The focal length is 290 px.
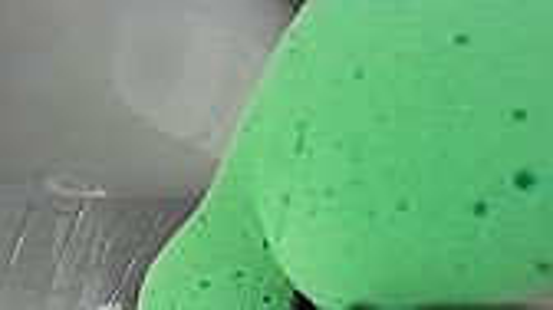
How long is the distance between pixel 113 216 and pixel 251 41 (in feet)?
1.627

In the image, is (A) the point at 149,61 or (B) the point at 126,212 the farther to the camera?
(B) the point at 126,212

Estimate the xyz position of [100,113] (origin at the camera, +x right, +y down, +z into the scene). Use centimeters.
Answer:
(-17.8, -4.6, 30.3)

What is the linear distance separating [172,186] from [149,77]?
16.1 centimetres

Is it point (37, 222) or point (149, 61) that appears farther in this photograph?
point (37, 222)

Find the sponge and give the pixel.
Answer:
[396,156]

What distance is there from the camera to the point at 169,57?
0.303m

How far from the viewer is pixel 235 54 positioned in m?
0.337

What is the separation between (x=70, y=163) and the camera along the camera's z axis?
325mm

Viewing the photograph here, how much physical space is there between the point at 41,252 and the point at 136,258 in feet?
0.659

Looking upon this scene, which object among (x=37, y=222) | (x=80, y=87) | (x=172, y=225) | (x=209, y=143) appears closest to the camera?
(x=80, y=87)

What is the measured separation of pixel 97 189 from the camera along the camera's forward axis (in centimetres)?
36.9

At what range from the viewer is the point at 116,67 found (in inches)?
11.31

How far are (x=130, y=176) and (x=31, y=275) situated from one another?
461 millimetres

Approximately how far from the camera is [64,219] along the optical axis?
568 mm

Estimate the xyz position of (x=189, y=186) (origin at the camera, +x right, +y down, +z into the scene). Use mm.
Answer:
(-115, 42, 417)

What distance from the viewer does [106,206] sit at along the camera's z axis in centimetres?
59.5

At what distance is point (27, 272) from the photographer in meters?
0.596
